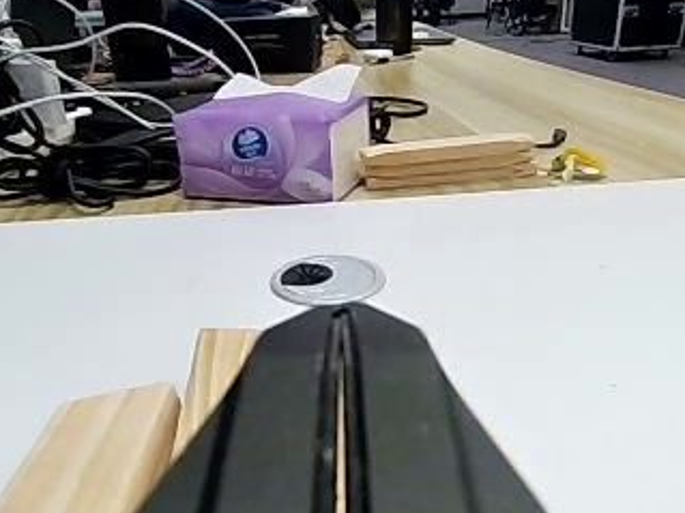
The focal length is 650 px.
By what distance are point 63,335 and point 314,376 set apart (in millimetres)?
240

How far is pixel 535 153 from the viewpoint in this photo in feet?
1.85

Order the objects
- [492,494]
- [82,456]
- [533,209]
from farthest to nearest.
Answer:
[533,209], [82,456], [492,494]

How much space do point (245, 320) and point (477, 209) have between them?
0.19m

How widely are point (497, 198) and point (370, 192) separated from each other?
102 mm

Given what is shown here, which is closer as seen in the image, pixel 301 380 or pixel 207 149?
pixel 301 380

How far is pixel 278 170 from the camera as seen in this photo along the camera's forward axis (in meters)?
0.46

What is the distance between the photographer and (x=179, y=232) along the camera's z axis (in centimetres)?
39.5

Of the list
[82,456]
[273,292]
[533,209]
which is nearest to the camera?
[82,456]

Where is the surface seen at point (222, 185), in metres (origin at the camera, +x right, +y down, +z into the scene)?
(-0.087, -0.051, 0.470)

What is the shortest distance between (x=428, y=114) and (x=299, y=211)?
15.72 inches

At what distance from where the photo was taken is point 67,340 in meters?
0.28

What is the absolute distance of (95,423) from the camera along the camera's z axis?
0.19 m

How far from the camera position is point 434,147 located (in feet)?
1.62

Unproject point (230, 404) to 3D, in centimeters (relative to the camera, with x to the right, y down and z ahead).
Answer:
(-1.2, 1.6, 7.1)

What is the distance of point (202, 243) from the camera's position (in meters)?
0.38

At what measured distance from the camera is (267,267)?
0.34 meters

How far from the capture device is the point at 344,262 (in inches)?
13.58

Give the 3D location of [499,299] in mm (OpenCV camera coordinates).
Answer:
(73, 20, 301)

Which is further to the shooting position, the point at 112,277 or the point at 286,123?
the point at 286,123

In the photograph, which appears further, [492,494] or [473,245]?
[473,245]

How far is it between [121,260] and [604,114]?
22.48 inches

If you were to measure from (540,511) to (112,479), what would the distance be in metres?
0.14
